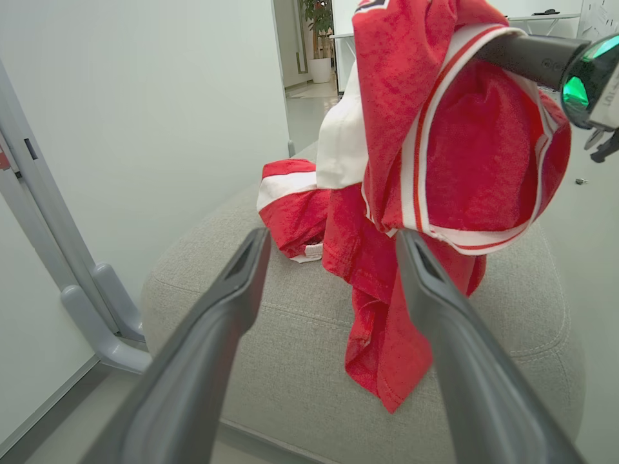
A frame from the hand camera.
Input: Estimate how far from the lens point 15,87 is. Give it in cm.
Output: 48.5
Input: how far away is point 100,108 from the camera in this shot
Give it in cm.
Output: 61.3
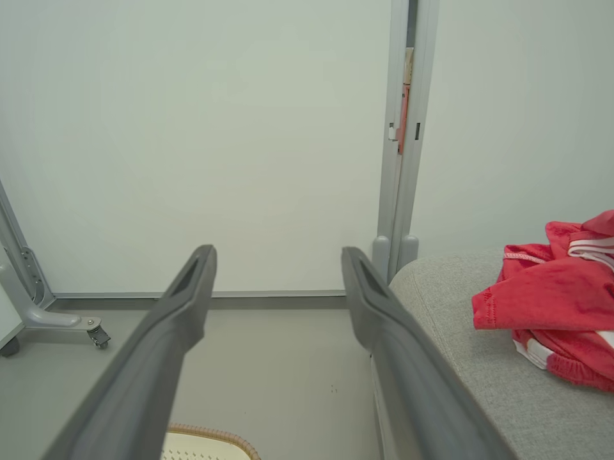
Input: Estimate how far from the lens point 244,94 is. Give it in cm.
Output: 64.6
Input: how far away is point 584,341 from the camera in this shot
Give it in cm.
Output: 26.5
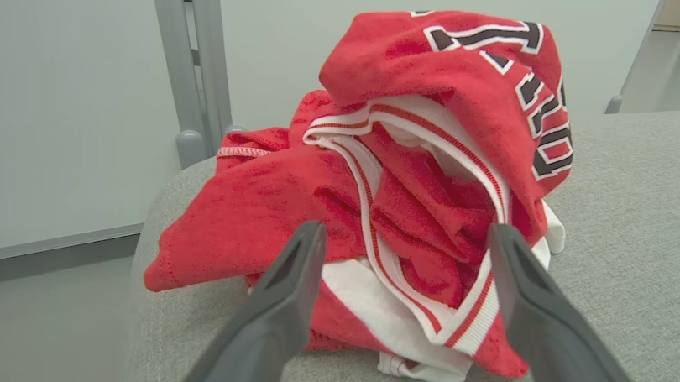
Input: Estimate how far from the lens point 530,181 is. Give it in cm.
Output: 15.9
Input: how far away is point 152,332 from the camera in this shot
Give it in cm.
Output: 26.5
